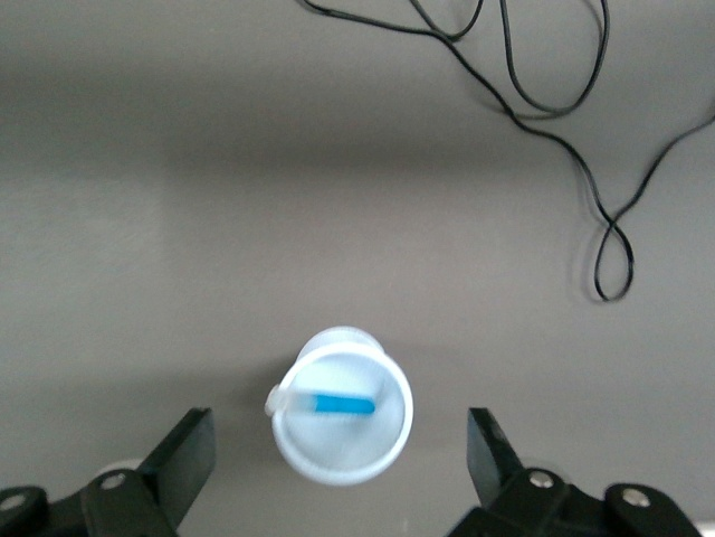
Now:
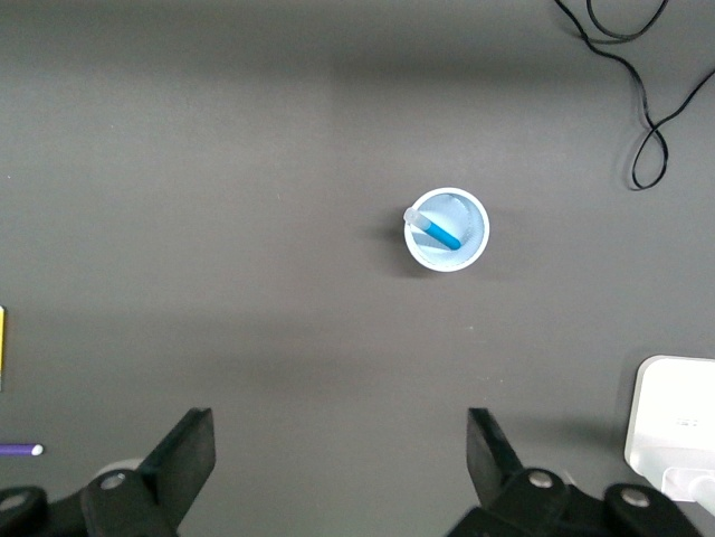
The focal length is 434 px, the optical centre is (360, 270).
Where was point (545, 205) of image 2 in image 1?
[488, 334]
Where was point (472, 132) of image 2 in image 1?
[375, 241]
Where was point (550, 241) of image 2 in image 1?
[500, 383]
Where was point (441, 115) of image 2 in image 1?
[330, 220]
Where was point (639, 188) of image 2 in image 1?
[605, 300]
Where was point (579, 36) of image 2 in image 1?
[501, 111]
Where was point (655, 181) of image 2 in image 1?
[623, 290]
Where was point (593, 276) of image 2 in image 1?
[565, 427]
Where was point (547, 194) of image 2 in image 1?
[489, 318]
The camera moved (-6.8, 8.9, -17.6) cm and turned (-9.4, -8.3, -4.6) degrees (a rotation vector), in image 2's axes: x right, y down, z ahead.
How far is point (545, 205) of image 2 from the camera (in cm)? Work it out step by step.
Match in image 1: (488, 334)
Lens distortion: small
With the camera's turn undone = (488, 334) rotated by (9.4, 8.3, 4.6) degrees = (555, 277)
Parallax in y = 277 − 205 = 72 px
Pixels from centre = 277 − 270 = 7 px
Depth = (focal length × move down − pixels from centre × move ahead) / parallax = (434 × 8.9 − 7 × (-17.6)) / 72 = (3862.6 − (-123.2)) / 72 = 3985.8 / 72 = 55.4 cm
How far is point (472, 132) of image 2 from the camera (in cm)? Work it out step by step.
Match in image 1: (375, 241)
Lens distortion: small
With the camera's turn undone = (375, 241) rotated by (9.4, 8.3, 4.6) degrees = (445, 171)
Parallax in y = 171 − 132 = 39 px
Pixels from centre = 171 − 270 = -99 px
Depth = (focal length × move down − pixels from centre × move ahead) / parallax = (434 × 8.9 − (-99) × (-17.6)) / 39 = (3862.6 − 1742.4) / 39 = 2120.2 / 39 = 54.4 cm
